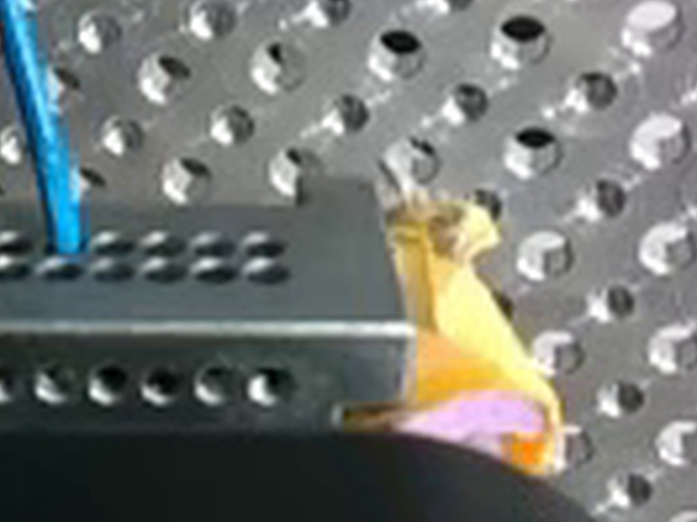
Q1. Which object lies further away from the lens, the spot at pixel [171, 392] or the spot at pixel [166, 65]? Use a full sentence.
A1. Looking at the spot at pixel [171, 392] and the spot at pixel [166, 65], the one further back is the spot at pixel [166, 65].

Q2. Which object lies further away from the lens, the spot at pixel [641, 2] or the spot at pixel [192, 371]? Use a full sentence.
A2. Looking at the spot at pixel [641, 2] and the spot at pixel [192, 371], the one further back is the spot at pixel [641, 2].

Q3. I want to know how far the spot at pixel [530, 424] is from the spot at pixel [118, 292]. Measure in centimeters. Reply in plain English.
A3. Straight-line distance, the spot at pixel [530, 424] to the spot at pixel [118, 292]: 3.1 cm.

Q4. Work out how far the spot at pixel [118, 292] is from the camera's viewpoint. Measure in centimeters. Use a full sentence.
A4. The scene depth at the spot at pixel [118, 292] is 11.4 cm.

Q5. Say the depth of the spot at pixel [530, 424]. Measure in centimeters. Use a full sentence.
A5. The camera sees the spot at pixel [530, 424] at a depth of 11.9 cm.

Q6. distance from the spot at pixel [641, 2] to the spot at pixel [192, 371]? Measure in centimeters. Use a full sentence.
A6. In the real scene, the spot at pixel [641, 2] and the spot at pixel [192, 371] are separated by 16.6 cm, point to point.

